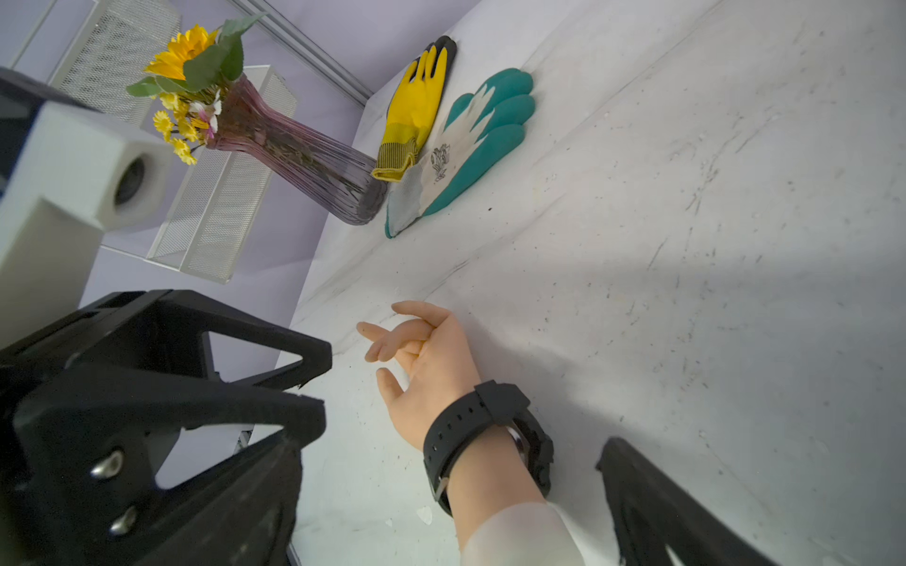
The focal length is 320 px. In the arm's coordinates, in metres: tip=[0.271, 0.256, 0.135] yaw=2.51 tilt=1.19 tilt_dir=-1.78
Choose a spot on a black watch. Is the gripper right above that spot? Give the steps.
Black watch: at (495, 403)
Spot straight below the gripper: (611, 470)
Offset right in the image: about -0.033 m
Offset up in the image: about 0.028 m
Image right, in the arm's axes = (cos(yaw), sin(yaw)) = (cos(2.51), sin(2.51)) = (-0.807, 0.590)
Image up, in the arm's axes = (-sin(yaw), cos(yaw)) = (-0.590, -0.807)
Move = offset right * image right + offset up * image up = -0.033 * (-0.807, 0.590) + 0.028 * (-0.590, -0.807) = (0.010, -0.042) m
New position = tip + move = (0.271, 0.256) + (0.010, -0.042) = (0.281, 0.214) m
Distance to move = sqrt(0.010^2 + (-0.042)^2) = 0.043 m
Lined up (within 0.02 m)? 0.043 >= 0.02, so no
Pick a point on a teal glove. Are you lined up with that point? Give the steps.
Teal glove: at (482, 132)
Spot straight below the gripper: (611, 470)
Offset right in the image: about -0.042 m
Offset up in the image: about 0.271 m
Image right, in the arm's axes = (cos(yaw), sin(yaw)) = (cos(2.51), sin(2.51)) = (-0.807, 0.590)
Image up, in the arm's axes = (-sin(yaw), cos(yaw)) = (-0.590, -0.807)
Move = offset right * image right + offset up * image up = -0.042 * (-0.807, 0.590) + 0.271 * (-0.590, -0.807) = (-0.126, -0.243) m
New position = tip + move = (0.271, 0.256) + (-0.126, -0.243) = (0.145, 0.013) m
Distance to move = sqrt((-0.126)^2 + (-0.243)^2) = 0.274 m
Lined up (within 0.02 m)? 0.274 >= 0.02, so no
